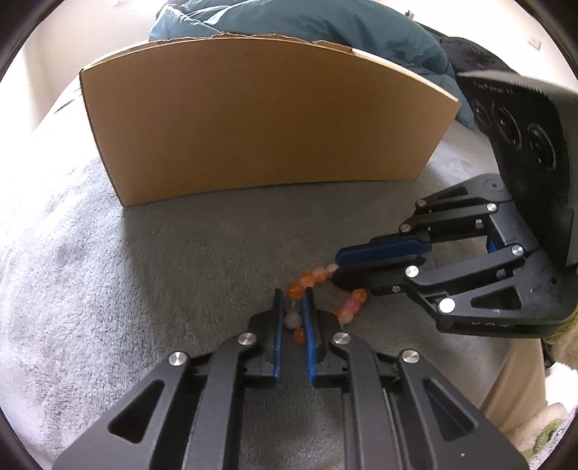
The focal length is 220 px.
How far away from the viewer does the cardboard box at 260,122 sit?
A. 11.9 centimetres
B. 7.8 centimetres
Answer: A.
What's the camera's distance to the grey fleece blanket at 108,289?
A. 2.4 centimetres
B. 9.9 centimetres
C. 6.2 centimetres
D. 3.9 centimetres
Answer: B.
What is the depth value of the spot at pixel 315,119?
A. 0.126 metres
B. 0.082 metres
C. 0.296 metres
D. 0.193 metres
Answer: A.
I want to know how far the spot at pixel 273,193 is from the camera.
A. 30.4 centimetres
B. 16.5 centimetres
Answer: B.
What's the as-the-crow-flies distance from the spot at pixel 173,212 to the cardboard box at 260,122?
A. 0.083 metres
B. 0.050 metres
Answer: A.
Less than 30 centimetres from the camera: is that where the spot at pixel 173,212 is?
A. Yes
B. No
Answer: A.
